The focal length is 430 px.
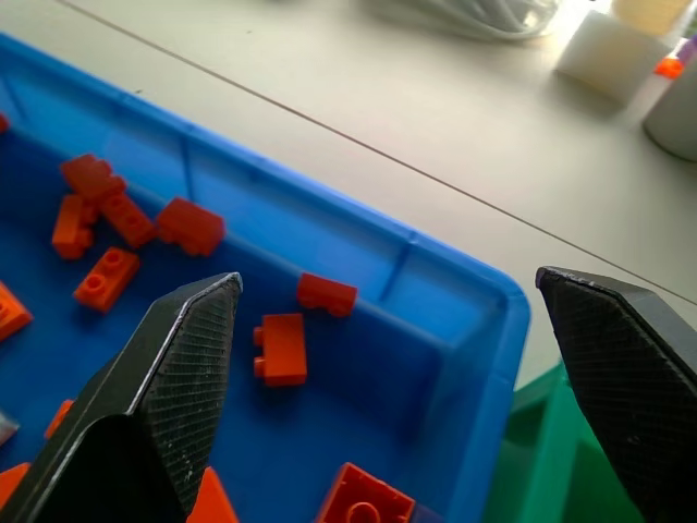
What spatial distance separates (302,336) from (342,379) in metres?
0.028

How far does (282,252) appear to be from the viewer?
0.738 ft

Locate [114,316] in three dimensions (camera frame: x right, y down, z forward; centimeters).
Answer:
(-10.7, 2.6, 20.0)

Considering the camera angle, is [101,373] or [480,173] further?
[480,173]

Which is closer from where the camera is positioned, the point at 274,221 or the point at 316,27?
the point at 274,221

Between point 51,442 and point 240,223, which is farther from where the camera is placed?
point 240,223

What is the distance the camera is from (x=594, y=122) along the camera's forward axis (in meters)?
0.371

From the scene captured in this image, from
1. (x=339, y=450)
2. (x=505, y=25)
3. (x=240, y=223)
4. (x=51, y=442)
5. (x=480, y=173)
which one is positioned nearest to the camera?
(x=51, y=442)

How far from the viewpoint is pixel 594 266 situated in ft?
0.905

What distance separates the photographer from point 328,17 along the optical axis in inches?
14.95

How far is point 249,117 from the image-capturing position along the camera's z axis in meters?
0.287

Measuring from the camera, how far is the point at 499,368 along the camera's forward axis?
0.156 metres

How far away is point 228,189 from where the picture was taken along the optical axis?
0.206 meters

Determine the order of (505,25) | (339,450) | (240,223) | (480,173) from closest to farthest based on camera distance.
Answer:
(339,450)
(240,223)
(480,173)
(505,25)

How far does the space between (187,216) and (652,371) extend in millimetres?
203

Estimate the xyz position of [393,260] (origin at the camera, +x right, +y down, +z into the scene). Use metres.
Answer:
(0.023, 0.000, 0.194)

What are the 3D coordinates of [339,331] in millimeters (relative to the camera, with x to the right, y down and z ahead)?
(-2, 36, 215)

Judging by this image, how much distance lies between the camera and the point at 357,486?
15.7 centimetres

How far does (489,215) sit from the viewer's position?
0.923 feet

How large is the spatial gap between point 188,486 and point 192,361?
0.019 metres

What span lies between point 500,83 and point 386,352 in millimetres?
284

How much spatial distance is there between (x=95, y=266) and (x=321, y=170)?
0.136 m

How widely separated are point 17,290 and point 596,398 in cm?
23.3
